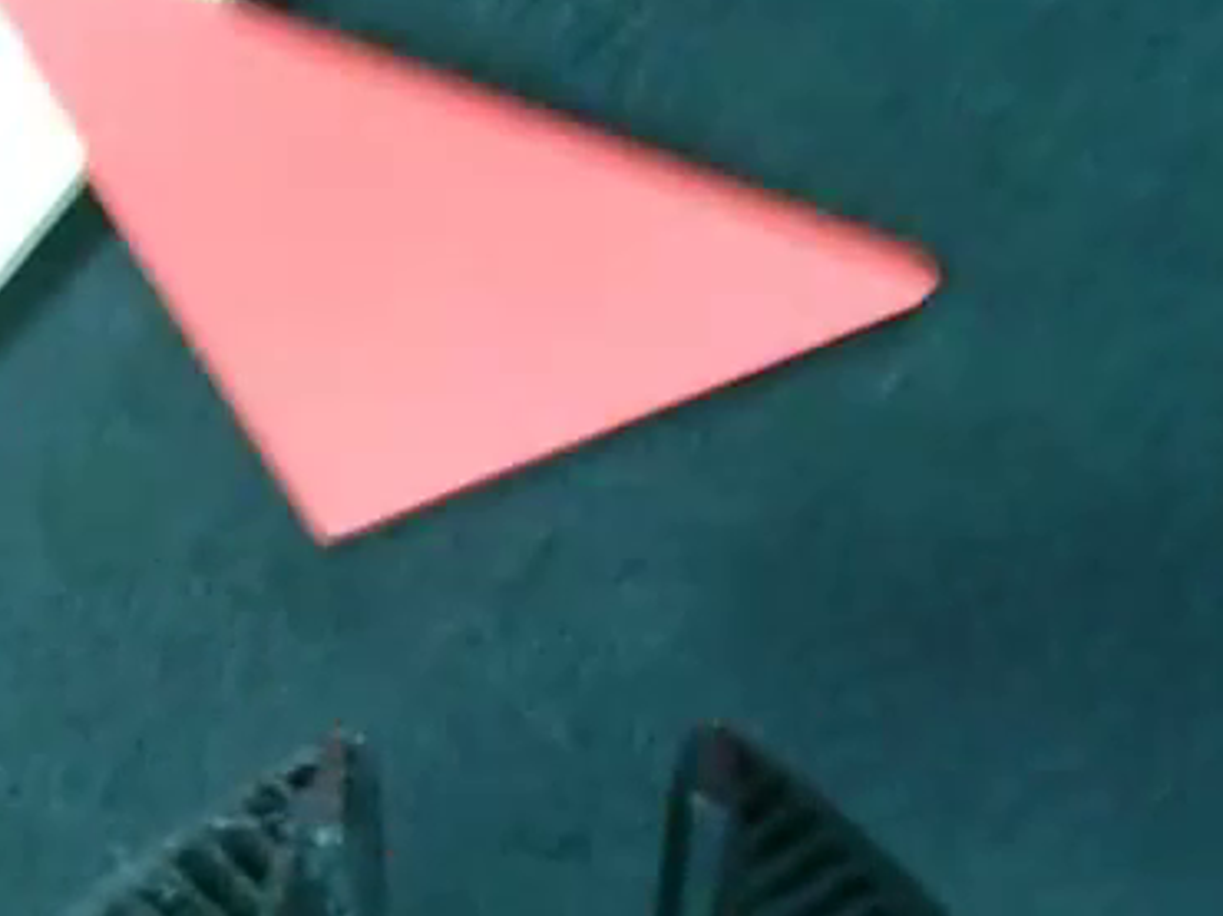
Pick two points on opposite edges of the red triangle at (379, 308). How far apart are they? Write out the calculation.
True span ≈ 5.0 cm
Opposite edges: (302, 520), (462, 82)
Span in pixels = √((462 - 302)² + (520 - 82)²) = 466 px
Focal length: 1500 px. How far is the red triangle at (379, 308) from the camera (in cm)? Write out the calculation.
Depth = focal length · true span / span in pixels = 1500 · 5.0 / 466 = 16.1 cm
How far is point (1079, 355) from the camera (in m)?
0.161
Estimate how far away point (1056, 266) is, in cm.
15.7
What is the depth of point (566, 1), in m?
0.146
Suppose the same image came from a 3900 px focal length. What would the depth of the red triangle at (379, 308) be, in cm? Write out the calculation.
Depth = focal length · true span / span in pixels = 3900 · 5.0 / 466 = 41.8 cm
